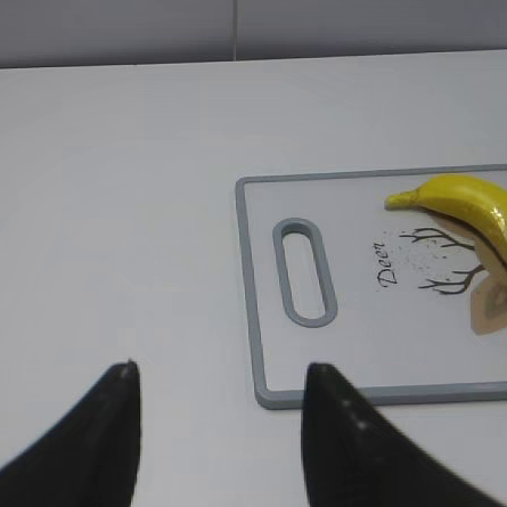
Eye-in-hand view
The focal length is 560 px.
How far to go forward till I'm level with the board located at (254, 342)? Give it in mm. Leave out the unit.

255

What's the lateral misalignment of the board located at (254, 342) relative to the jaws? Give it in mm.

28 right

